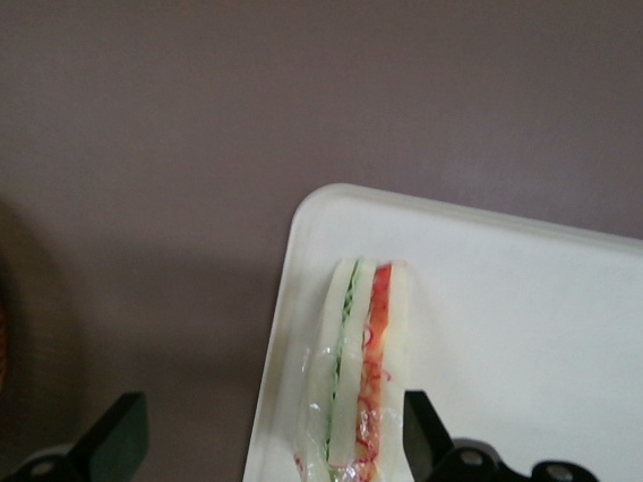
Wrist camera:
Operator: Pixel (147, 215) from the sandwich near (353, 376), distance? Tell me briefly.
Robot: Straight line: 188 millimeters.
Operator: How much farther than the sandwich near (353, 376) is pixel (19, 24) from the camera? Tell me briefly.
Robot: About 82 millimeters.
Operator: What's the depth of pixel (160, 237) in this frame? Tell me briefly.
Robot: It's roughly 321 millimeters from the lens.
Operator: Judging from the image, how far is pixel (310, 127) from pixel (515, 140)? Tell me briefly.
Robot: I get 139 millimeters.
